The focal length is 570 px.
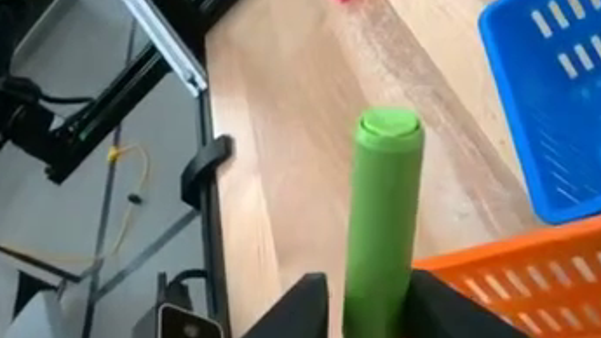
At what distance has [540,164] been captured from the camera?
0.614 ft

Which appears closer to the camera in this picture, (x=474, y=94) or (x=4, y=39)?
(x=474, y=94)

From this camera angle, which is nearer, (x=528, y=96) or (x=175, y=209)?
(x=528, y=96)

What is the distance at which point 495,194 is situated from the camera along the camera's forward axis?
0.26m

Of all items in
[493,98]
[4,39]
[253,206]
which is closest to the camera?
[493,98]

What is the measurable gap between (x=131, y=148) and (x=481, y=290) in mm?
2989

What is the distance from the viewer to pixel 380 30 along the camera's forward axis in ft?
1.30

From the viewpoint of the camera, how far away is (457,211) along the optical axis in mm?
271

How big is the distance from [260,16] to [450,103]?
297 millimetres

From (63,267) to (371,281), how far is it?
9.731 ft

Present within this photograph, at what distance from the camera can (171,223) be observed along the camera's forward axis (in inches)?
88.61

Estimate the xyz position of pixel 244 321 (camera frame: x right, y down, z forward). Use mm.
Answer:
(-33, 92, 337)

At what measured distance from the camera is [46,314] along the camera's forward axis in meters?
0.71

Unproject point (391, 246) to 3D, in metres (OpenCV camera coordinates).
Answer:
(0.014, 0.012, 0.089)

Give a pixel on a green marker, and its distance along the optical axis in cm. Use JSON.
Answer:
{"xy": [382, 211], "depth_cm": 8.7}

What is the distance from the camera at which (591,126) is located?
0.24 meters

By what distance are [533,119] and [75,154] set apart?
2.097 feet

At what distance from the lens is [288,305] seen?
0.09 metres
